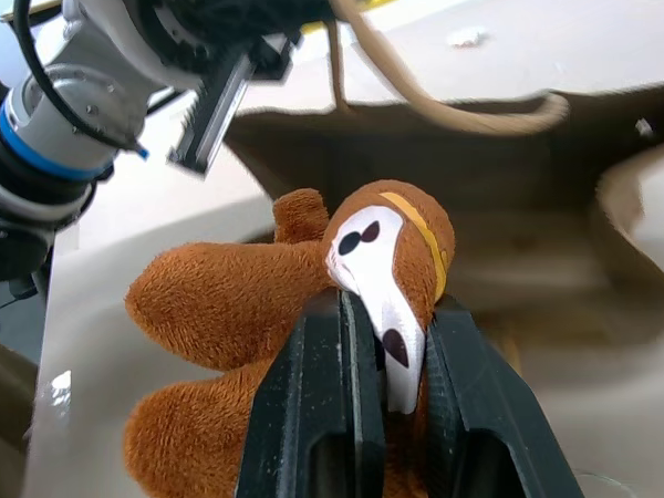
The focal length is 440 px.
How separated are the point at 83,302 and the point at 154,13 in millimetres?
288

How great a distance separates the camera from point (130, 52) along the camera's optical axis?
6.35 inches

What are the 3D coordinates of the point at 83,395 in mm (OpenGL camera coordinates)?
(-167, -99, -292)

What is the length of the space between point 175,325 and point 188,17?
4.30 inches

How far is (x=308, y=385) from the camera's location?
0.205 feet

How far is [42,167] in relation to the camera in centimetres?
24.4

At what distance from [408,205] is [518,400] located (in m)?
0.043

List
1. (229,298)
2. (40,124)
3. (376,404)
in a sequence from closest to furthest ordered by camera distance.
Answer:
(376,404), (229,298), (40,124)

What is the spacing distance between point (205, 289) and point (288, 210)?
0.045m

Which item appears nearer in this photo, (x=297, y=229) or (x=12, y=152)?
(x=297, y=229)

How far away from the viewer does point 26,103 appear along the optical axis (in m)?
0.223

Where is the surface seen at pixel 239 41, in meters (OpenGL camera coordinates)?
(-0.031, 0.070, -0.148)

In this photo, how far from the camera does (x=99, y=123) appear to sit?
0.230 metres

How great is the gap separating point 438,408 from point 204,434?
47 mm

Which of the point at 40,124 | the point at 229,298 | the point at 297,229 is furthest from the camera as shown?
the point at 40,124

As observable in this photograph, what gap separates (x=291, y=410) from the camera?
61 millimetres

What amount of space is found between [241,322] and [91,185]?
0.783 feet

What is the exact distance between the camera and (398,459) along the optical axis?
0.069m

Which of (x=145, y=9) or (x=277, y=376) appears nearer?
(x=277, y=376)

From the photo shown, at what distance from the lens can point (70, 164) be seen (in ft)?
0.812

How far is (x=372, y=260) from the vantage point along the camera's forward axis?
0.268 feet

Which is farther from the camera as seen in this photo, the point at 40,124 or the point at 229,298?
the point at 40,124

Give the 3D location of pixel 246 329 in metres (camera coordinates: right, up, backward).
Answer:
(-0.020, -0.018, -0.100)
